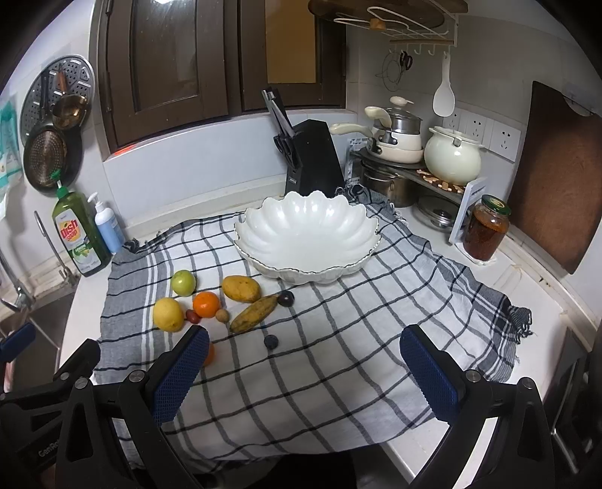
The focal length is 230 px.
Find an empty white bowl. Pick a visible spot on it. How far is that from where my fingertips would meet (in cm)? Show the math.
Where the fingertips would meet: at (306, 322), depth ~ 12.9 cm
Empty white bowl: at (307, 234), depth ~ 52.9 cm
Forward = object depth - fingertip depth = 52.9 - 12.9 = 40.0 cm
Right of the fingertips ~ 0.6 cm
Down from the fingertips ~ -9.1 cm
Total distance = sqrt(forward**2 + right**2 + down**2) = sqrt(40.0**2 + 0.6**2 + (-9.1)**2) = 41.0 cm
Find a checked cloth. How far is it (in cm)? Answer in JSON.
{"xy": [301, 376], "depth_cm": 28.7}
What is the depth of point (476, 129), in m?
0.435
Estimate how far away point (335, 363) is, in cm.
30.1
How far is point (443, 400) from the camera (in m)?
0.061
